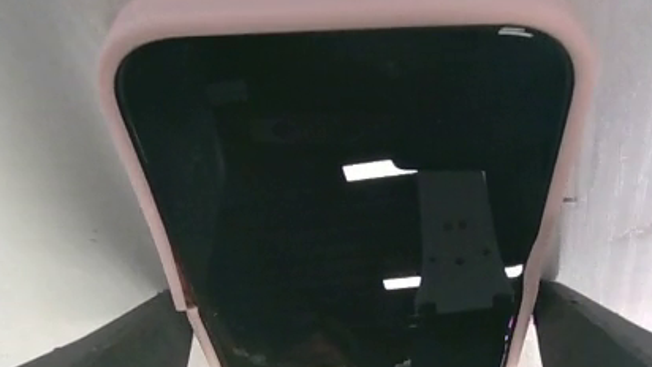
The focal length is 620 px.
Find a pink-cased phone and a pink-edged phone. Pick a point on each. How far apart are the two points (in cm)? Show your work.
Pink-cased phone: pixel (405, 0), depth ≈ 8.4 cm
Pink-edged phone: pixel (350, 149), depth ≈ 10.0 cm
Offset in the image plane ≈ 2.0 cm
Depth offset = 10.0 - 8.4 = 1.6 cm
Total distance = sqrt(offset in the image plane^2 + depth offset^2) = sqrt(2.0^2 + 1.6^2) = 2.6 cm
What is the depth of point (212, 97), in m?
0.093
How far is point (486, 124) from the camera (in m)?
0.096
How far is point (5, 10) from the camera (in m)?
0.095
